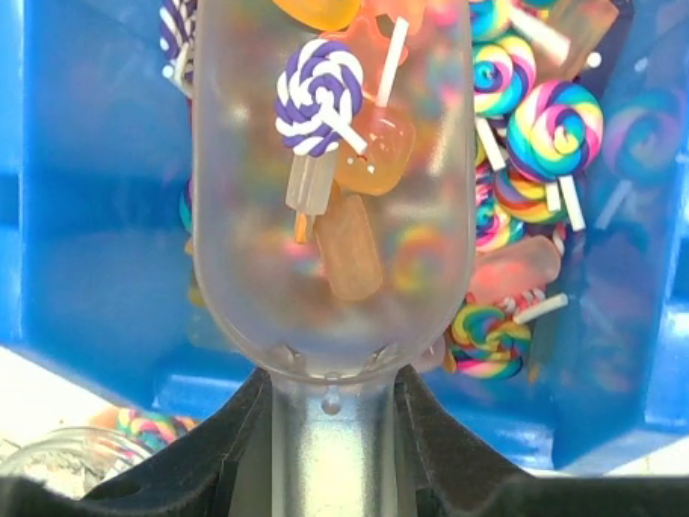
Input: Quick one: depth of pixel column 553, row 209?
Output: 16.3 cm
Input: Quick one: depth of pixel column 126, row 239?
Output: 16.9 cm
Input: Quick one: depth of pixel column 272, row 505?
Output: 10.5 cm
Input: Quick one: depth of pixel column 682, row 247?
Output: 10.5 cm
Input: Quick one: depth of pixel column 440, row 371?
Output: 19.6 cm
